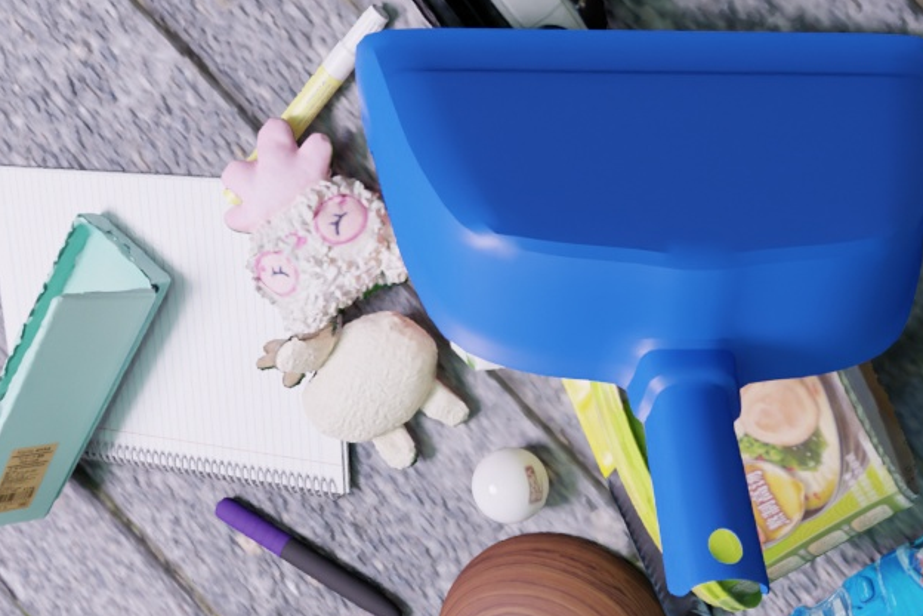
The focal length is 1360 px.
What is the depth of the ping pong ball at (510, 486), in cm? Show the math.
Endpoints: (470, 486), (550, 486)
Actual size ≈ 4.2 cm
Size in the image = 550 - 470 = 80 px
Distance from the camera = focal length · actual size / size in the image = 1360 · 4.2 / 80 = 71.4 cm
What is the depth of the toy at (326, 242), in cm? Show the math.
Endpoints: (259, 130), (359, 298)
Actual size ≈ 10.1 cm
Size in the image = √((359 - 259)² + (298 - 130)²) = 196 px
Distance from the camera = focal length · actual size / size in the image = 1360 · 10.1 / 196 = 70.1 cm
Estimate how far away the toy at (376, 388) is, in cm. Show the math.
Endpoints: (279, 340), (405, 468)
Actual size ≈ 9.5 cm
Size in the image = √((405 - 279)² + (468 - 340)²) = 180 px
Distance from the camera = focal length · actual size / size in the image = 1360 · 9.5 / 180 = 71.8 cm
